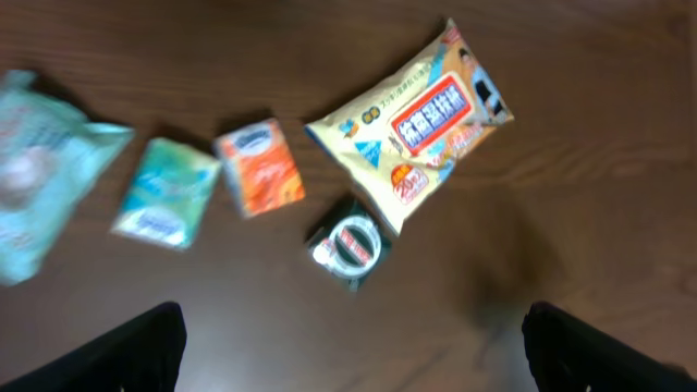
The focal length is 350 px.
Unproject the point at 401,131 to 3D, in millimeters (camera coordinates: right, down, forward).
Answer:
(49, -63, 344)

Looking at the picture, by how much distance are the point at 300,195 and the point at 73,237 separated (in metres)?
0.173

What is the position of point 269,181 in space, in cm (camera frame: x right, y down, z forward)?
(-6.8, -1.3, 29.4)

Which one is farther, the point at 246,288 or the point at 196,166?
the point at 246,288

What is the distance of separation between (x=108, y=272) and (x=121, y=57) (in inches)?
6.65

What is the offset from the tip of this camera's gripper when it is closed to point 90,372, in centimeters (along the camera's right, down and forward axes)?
(-4.9, 0.0, -2.8)

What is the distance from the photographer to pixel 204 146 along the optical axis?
0.300 metres

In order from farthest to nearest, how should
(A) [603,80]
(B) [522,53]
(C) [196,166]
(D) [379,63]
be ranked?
1. (A) [603,80]
2. (B) [522,53]
3. (D) [379,63]
4. (C) [196,166]

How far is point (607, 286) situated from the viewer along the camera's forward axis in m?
0.540

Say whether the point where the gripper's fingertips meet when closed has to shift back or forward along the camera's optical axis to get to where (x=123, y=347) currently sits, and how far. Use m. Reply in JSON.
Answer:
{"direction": "back", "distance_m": 0.020}

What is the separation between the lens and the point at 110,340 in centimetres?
7.4

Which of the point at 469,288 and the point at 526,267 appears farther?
the point at 526,267

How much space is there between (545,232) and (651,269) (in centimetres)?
27.9

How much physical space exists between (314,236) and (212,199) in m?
0.097

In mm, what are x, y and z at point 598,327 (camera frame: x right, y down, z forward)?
(376, 198, 531)

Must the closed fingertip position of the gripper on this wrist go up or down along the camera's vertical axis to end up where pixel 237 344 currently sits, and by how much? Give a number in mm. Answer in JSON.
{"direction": "down", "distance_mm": 98}

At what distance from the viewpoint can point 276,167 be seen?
11.64 inches

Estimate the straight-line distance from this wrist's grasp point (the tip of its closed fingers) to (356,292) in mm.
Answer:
274

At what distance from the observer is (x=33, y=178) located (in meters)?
0.225

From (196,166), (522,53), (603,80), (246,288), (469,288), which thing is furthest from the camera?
(603,80)

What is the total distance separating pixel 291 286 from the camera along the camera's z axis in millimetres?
333

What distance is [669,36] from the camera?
61.4 cm

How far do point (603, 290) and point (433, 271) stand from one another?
32.8cm

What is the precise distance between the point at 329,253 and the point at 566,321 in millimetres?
253

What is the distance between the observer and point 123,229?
25.3 centimetres

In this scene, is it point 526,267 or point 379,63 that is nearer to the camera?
point 379,63

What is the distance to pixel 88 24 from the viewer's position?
0.266 m
